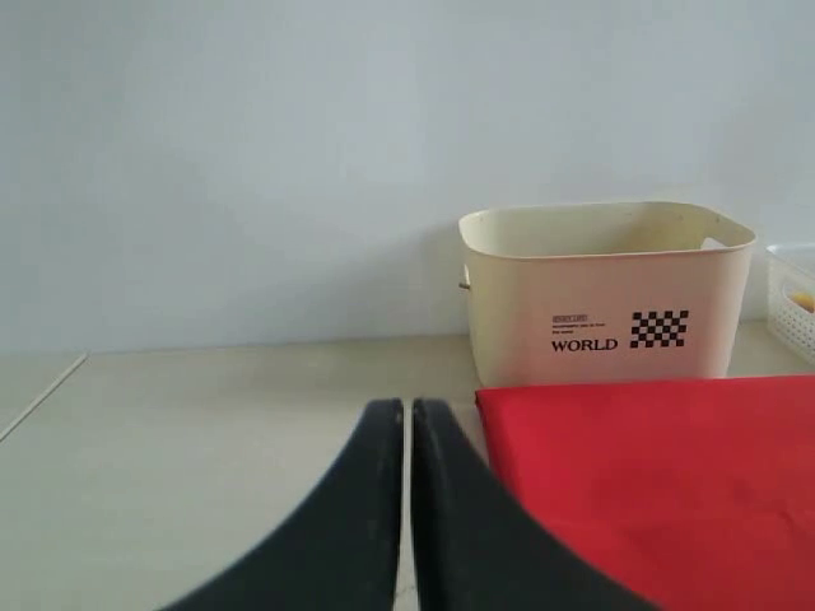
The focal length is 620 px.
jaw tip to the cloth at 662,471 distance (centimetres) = 38.6
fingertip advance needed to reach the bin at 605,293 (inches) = 15.3
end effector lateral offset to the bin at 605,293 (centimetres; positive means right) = 16.7
